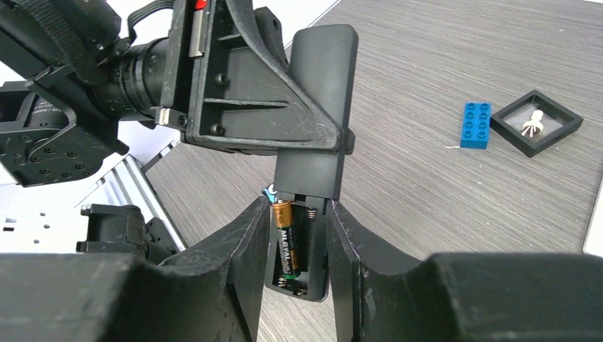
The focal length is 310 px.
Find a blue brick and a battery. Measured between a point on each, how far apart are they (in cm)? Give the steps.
Blue brick: at (478, 110), depth ≈ 41.5 cm
Battery: at (283, 206), depth ≈ 16.4 cm
Offset across the image ≈ 26.8 cm
Depth offset = 41.5 - 16.4 = 25.1 cm
Straight-line distance = sqrt(offset across the image^2 + depth offset^2) = sqrt(26.8^2 + 25.1^2) = 36.7 cm
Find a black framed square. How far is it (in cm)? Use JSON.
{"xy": [566, 119], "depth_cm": 37.7}
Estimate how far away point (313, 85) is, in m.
0.166
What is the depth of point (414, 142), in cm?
44.5
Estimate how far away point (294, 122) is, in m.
0.163
